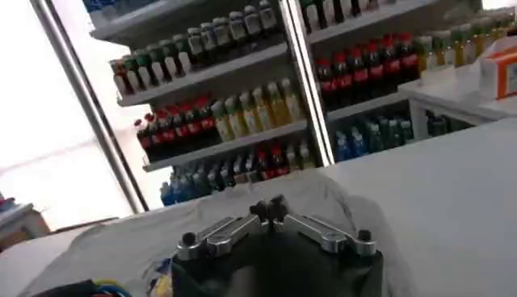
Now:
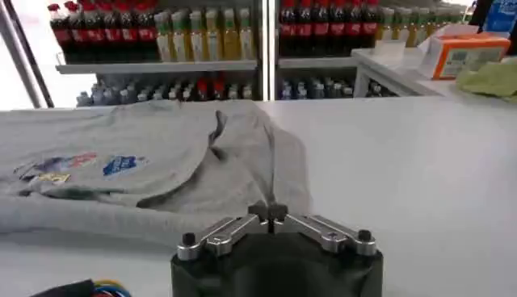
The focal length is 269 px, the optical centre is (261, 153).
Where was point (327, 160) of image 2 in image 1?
[405, 220]
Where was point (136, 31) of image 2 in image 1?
[198, 123]
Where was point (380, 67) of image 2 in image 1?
[434, 98]
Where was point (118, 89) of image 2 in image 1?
[190, 174]
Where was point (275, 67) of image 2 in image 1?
[325, 120]
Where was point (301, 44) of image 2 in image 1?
[345, 95]
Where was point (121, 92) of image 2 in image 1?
[193, 176]
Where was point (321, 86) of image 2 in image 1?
[376, 127]
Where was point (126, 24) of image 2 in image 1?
[190, 120]
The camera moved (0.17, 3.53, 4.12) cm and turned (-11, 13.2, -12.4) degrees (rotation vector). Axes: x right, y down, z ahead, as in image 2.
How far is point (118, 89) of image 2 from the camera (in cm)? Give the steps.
In image 1: (190, 174)
Lens distortion: small
Corrected for the turn = (190, 174) rotated by (11, -13.2, 12.4) degrees = (120, 97)
Parallax in y = 97 − 89 = 8 px, too small to triangulate
Depth by eye ≈ 128.6 cm
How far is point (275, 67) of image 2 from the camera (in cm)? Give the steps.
In image 1: (325, 120)
Lens distortion: small
Corrected for the turn = (325, 120) rotated by (11, -13.2, 12.4) degrees = (275, 76)
Parallax in y = 76 − 67 = 9 px, too small to triangulate
Depth by eye ≈ 110.8 cm
